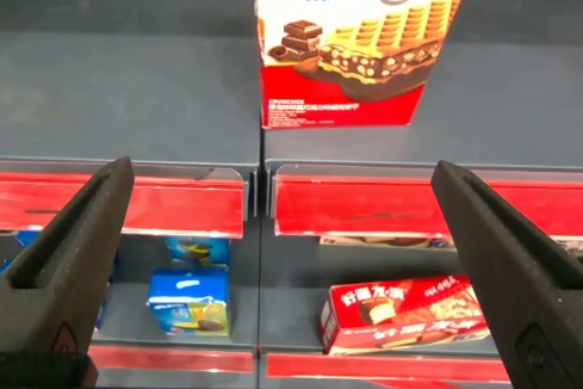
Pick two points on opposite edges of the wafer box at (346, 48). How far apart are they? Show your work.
True size: about 9.6 cm
Edges: (260, 48), (440, 48)
Size in the image = 440 - 260 = 180 px
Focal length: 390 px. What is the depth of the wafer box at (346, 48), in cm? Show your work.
Depth = focal length * true size / size in the image = 390 * 9.6 / 180 = 20.8 cm
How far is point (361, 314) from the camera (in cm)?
47.7
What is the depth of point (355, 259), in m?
0.637
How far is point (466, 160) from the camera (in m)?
0.233
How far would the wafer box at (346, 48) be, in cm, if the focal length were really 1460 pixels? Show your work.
Depth = focal length * true size / size in the image = 1460 * 9.6 / 180 = 77.9 cm
